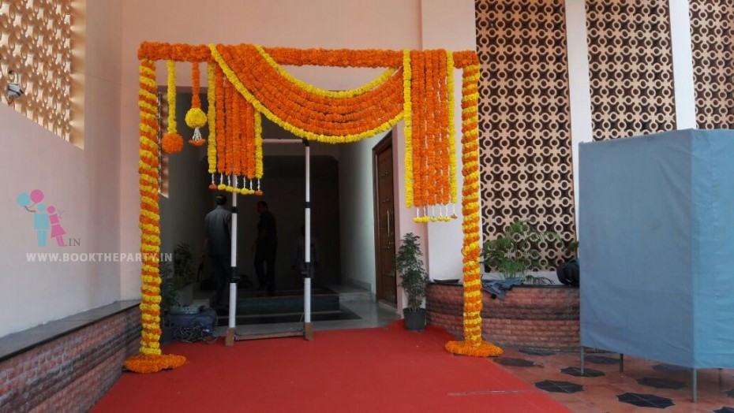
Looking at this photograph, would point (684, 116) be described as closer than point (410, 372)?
No

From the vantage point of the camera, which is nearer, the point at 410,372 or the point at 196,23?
the point at 410,372

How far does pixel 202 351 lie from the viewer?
500 centimetres

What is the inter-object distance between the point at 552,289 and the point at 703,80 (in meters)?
3.46

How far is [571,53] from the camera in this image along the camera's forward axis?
20.5ft

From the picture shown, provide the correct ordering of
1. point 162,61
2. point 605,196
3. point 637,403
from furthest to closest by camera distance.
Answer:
point 162,61
point 605,196
point 637,403

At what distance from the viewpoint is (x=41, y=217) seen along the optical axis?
3.31 m

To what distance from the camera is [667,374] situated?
4.19 m

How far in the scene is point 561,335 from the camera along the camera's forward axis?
5.10m

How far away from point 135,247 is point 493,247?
372 cm

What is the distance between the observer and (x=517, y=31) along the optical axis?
246 inches

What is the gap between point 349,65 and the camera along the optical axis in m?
4.85

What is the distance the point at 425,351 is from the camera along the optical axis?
4945 mm

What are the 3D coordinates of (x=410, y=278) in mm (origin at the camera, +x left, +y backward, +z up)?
(-471, -5770, -776)

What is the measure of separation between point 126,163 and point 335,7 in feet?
9.34

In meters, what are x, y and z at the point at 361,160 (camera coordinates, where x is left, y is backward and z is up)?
(0.09, -9.30, 0.80)

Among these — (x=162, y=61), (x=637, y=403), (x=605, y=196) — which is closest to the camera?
(x=637, y=403)

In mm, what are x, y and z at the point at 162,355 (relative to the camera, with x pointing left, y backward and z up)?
(1705, -4469, -1245)

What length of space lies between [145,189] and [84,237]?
0.61 m

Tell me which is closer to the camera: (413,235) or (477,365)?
(477,365)

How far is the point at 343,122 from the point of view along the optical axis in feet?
16.0

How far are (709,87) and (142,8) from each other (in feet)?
21.4

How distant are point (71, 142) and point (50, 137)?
0.67 metres
